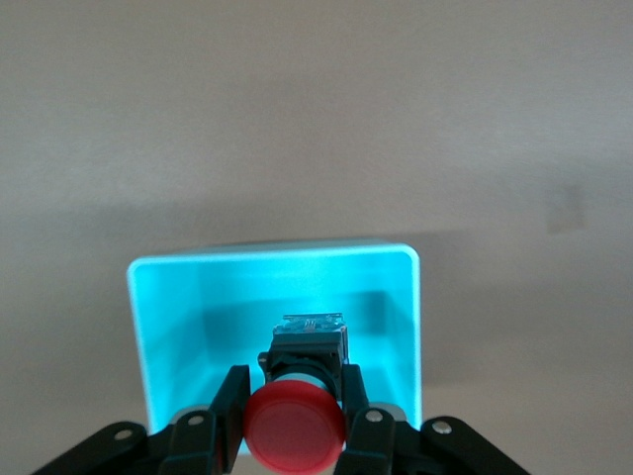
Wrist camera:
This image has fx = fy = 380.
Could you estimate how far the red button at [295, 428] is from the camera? 13.4cm
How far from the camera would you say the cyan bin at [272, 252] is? 21.8cm
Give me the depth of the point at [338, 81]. 24.3cm
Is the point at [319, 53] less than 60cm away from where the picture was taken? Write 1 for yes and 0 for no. 1
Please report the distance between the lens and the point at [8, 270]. 27.1cm
